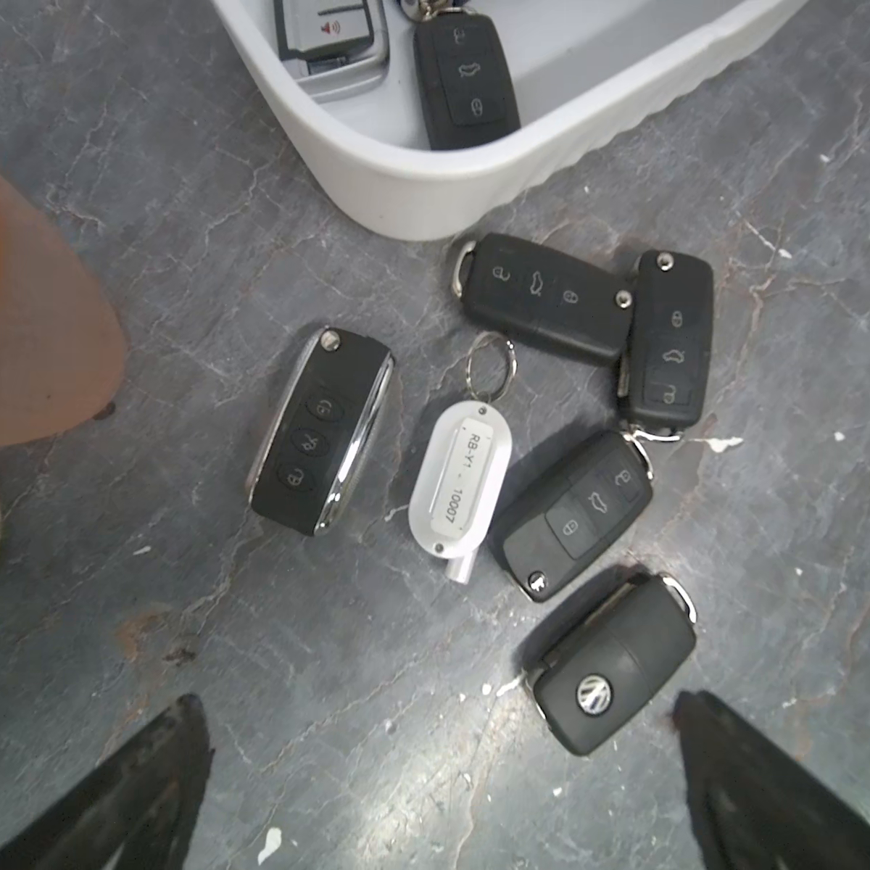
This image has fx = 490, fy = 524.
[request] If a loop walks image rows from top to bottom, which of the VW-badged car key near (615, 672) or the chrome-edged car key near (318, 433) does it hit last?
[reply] The VW-badged car key
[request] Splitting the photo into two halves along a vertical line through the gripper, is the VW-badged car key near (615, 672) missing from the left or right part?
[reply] Left
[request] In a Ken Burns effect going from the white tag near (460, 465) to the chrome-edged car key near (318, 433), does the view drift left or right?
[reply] Left
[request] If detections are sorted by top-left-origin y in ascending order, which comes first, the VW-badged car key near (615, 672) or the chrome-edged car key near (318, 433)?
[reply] The chrome-edged car key
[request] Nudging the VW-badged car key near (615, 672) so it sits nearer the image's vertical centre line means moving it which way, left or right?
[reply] Left
